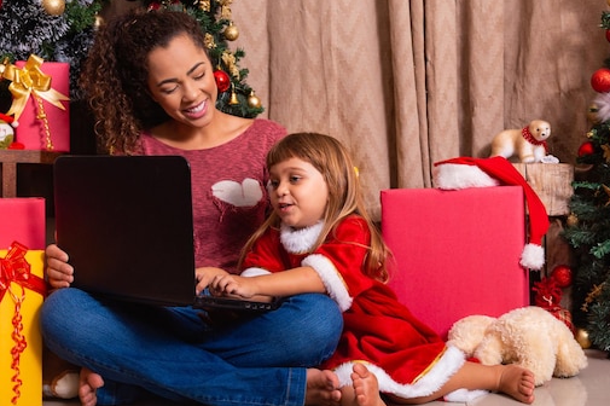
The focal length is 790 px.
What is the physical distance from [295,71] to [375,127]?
11.0 inches

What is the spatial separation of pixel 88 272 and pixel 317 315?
0.44 m

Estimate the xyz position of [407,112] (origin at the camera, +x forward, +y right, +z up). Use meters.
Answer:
(2.15, 0.28, 0.24)

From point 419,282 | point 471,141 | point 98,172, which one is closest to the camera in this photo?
point 98,172

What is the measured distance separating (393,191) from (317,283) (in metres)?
0.42

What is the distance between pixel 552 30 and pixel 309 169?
2.98 feet

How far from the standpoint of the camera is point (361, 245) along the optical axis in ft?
5.26

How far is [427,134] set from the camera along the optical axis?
218 cm

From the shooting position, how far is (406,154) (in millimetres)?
2150

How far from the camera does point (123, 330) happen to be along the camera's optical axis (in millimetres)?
1493

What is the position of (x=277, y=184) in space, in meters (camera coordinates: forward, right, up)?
(1.66, -0.06, 0.04)

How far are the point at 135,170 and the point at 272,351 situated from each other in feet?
1.42

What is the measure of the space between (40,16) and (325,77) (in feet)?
2.54

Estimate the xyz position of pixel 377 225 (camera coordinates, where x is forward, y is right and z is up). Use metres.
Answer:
(2.21, 0.20, -0.06)

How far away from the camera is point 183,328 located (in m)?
1.63

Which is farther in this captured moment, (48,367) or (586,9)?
(586,9)

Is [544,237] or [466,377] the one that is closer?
[466,377]

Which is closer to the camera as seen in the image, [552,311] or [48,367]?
[48,367]

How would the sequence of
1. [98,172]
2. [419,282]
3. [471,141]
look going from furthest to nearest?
[471,141] → [419,282] → [98,172]

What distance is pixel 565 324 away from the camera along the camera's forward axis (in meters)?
1.87

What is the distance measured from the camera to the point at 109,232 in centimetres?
145

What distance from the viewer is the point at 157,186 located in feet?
4.46

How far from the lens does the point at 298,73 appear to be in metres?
2.26
